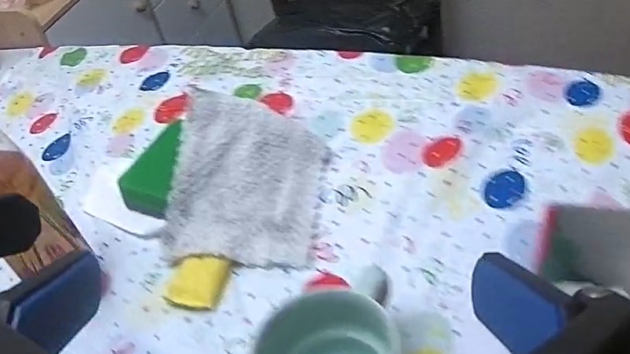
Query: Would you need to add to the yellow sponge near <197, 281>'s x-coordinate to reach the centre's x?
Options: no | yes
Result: yes
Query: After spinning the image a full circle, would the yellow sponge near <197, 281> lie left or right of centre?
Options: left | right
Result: left
